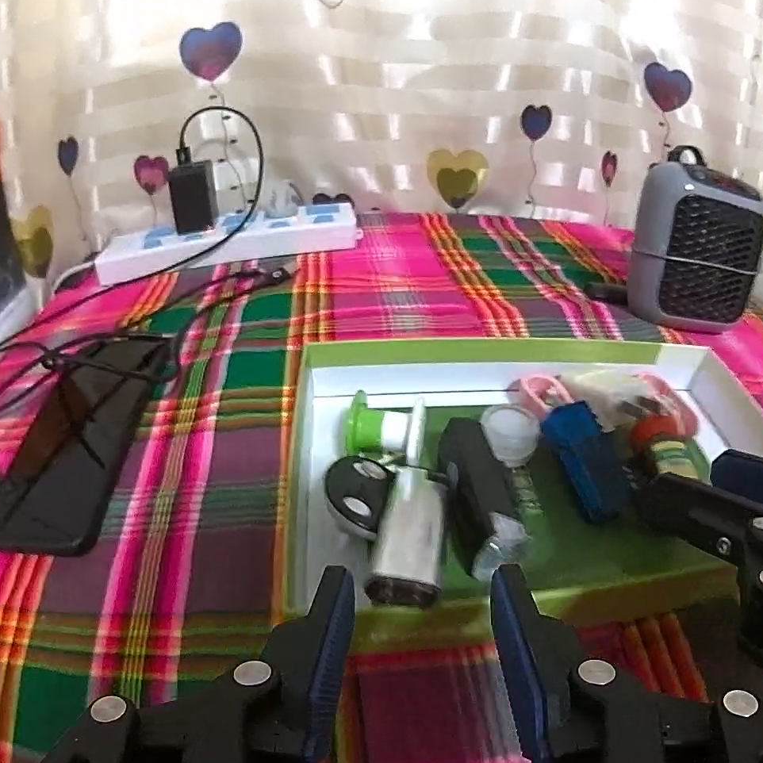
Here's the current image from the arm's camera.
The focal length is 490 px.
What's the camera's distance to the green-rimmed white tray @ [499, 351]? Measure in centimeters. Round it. Somewhere near 25 centimeters.
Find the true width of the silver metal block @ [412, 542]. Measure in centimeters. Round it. 2 centimeters
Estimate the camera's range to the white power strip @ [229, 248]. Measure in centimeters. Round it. Approximately 39 centimeters.
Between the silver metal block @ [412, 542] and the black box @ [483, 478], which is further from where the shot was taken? The black box is deeper.
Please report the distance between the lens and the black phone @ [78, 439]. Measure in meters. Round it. Depth: 0.22 meters.
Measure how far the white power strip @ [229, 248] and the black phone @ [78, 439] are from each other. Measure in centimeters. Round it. Looks like 25 centimeters.
